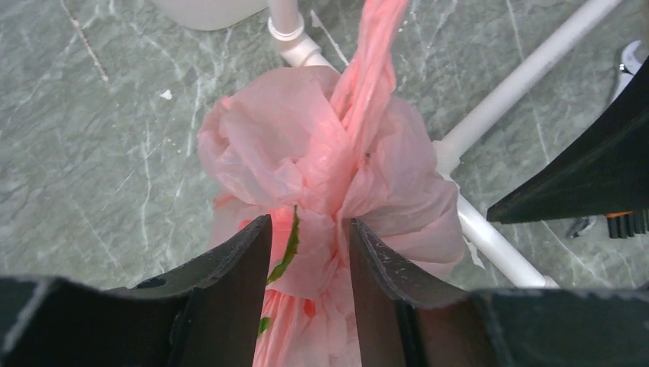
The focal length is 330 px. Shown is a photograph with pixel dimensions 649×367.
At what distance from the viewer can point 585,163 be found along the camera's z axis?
0.146 m

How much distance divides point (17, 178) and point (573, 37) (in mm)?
587

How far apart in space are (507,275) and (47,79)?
1.677 ft

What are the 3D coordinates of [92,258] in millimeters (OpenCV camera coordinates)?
(-233, 74, 331)

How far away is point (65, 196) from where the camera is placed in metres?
0.336

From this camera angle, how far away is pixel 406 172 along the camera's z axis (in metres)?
0.175

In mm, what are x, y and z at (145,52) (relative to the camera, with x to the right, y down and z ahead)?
(-191, -143, 350)

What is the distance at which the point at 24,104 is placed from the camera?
34.4 cm

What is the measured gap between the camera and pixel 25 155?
1.112 ft

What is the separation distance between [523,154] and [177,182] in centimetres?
36.2

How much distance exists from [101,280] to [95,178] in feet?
0.343

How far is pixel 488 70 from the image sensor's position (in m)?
0.354

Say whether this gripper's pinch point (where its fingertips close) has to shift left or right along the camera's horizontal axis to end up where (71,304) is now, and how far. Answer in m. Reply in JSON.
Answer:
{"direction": "left", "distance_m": 0.020}

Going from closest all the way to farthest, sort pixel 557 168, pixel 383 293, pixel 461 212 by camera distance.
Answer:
1. pixel 383 293
2. pixel 557 168
3. pixel 461 212

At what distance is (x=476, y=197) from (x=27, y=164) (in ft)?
1.529

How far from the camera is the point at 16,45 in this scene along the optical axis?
34.9 cm

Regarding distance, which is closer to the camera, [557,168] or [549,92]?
[557,168]

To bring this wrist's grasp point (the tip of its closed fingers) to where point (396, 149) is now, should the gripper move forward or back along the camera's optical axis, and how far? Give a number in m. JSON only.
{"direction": "forward", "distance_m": 0.024}

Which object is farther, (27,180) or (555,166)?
(27,180)

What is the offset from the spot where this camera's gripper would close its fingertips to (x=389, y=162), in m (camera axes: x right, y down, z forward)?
(0.040, -0.029, 0.022)

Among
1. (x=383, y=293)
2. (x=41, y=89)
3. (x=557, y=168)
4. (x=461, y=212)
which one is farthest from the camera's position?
(x=41, y=89)

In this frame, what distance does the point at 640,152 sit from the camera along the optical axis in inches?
5.34

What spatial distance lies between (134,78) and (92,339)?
0.380 metres

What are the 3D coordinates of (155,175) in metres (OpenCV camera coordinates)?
(-0.173, -0.010, 0.339)

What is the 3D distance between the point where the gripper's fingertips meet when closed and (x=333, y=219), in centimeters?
1.8

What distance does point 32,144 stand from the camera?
0.340m

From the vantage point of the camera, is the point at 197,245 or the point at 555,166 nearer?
the point at 555,166
